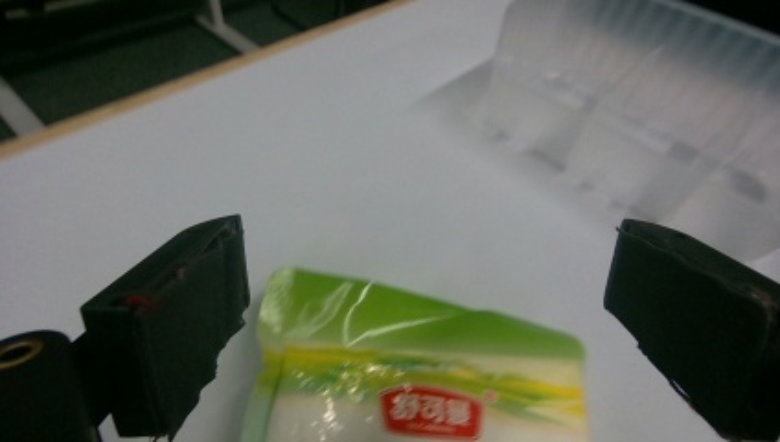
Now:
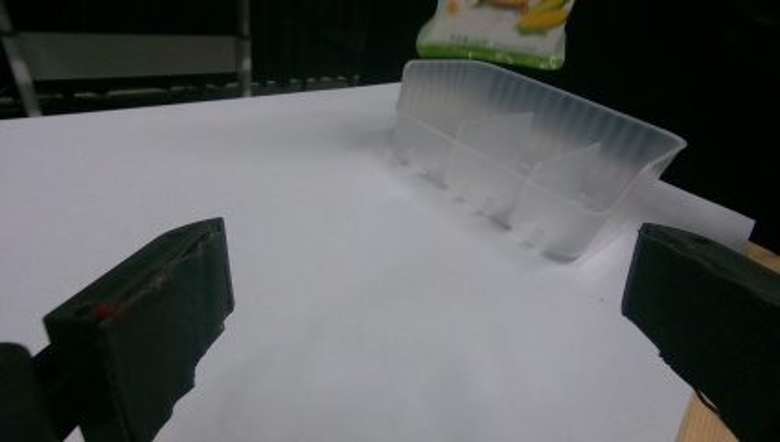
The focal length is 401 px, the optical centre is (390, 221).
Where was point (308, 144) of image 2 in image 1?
[377, 124]
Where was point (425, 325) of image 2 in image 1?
[626, 405]
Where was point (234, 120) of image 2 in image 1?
[272, 98]
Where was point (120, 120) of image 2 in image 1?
[133, 130]
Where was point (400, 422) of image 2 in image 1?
out of view
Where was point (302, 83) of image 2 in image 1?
out of view
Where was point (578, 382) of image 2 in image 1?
out of view
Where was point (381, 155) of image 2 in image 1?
[468, 125]
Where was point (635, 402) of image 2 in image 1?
out of view
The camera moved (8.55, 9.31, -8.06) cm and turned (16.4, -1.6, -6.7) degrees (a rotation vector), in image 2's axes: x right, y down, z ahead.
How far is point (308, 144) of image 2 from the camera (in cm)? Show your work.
In image 1: (377, 124)
Lens distortion: small
Without the rotation = (377, 124) rotated by (-16.4, 1.6, 6.7) degrees = (393, 240)
Shift in y = 240 - 144 = 96 px
Pixels from centre = 240 - 221 = 19 px
Depth = (focal length × move down - pixels from centre × move ahead) / shift = (401 × 9.31 - 19 × (-8.06)) / 96 = (3733.31 - (-153.14)) / 96 = 3886.45 / 96 = 40.5 cm
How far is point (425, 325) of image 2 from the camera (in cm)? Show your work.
In image 1: (626, 405)
Lens distortion: small
Without the rotation = (626, 405) rotated by (-16.4, 1.6, 6.7) degrees = (659, 613)
Shift in y = 613 - 325 = 288 px
Pixels from centre = 613 - 221 = 392 px
Depth = (focal length × move down - pixels from centre × move ahead) / shift = (401 × 9.31 - 392 × (-8.06)) / 288 = (3733.31 - (-3159.52)) / 288 = 6892.83 / 288 = 23.9 cm
